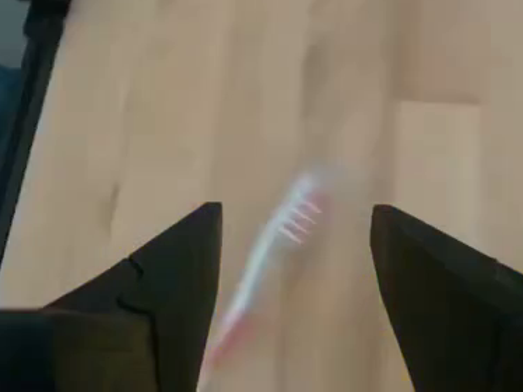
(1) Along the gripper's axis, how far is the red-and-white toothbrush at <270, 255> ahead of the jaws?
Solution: approx. 0.094 meters
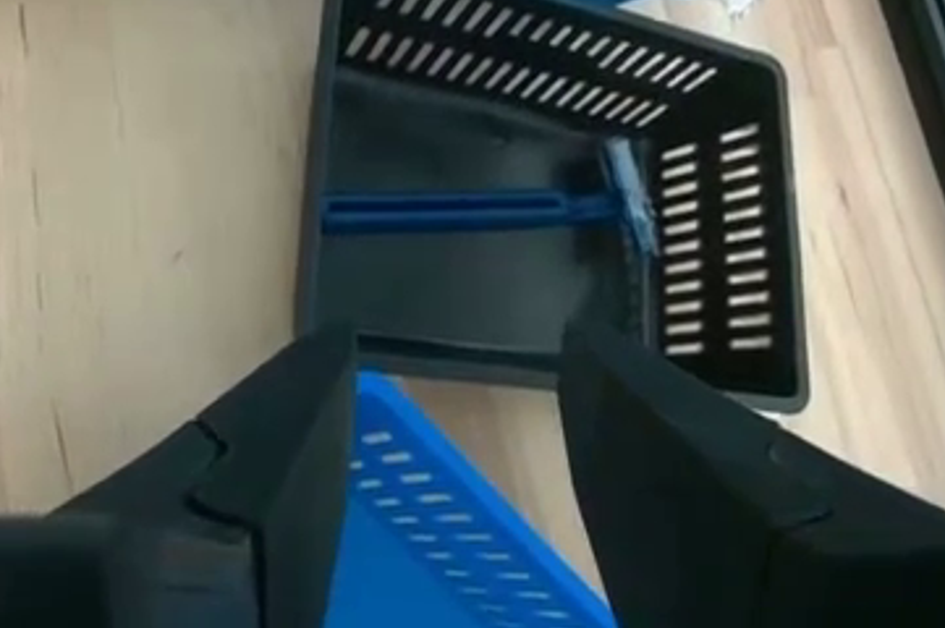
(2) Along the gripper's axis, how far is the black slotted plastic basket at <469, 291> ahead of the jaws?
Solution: approx. 0.145 meters
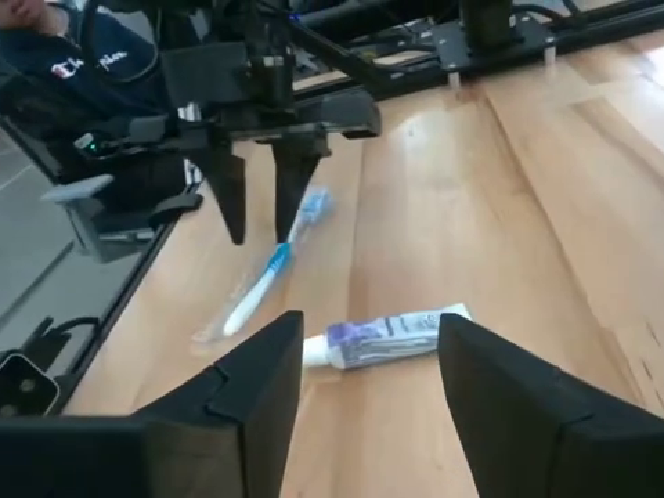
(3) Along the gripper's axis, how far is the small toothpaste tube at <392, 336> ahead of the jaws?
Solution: approx. 0.118 meters
